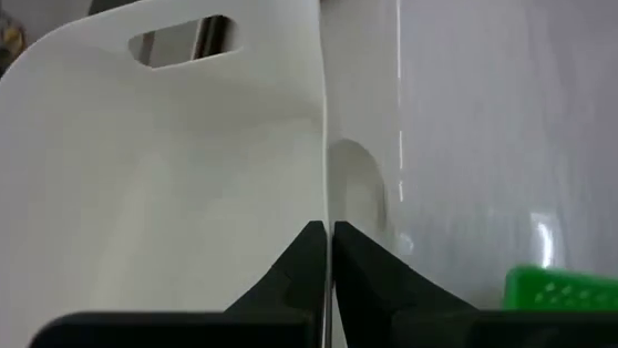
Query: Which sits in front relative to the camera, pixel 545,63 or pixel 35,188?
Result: Pixel 35,188.
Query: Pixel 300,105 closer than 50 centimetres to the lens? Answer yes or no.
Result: Yes.
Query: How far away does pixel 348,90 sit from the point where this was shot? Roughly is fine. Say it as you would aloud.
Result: Thirty-four centimetres.
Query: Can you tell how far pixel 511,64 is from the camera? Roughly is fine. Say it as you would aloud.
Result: Twenty-nine centimetres.
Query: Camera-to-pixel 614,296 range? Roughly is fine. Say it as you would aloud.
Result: Seventeen centimetres.
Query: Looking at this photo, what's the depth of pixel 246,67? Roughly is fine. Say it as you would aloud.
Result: Nineteen centimetres.
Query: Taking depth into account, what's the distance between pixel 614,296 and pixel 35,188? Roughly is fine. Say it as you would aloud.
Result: Twenty-nine centimetres.
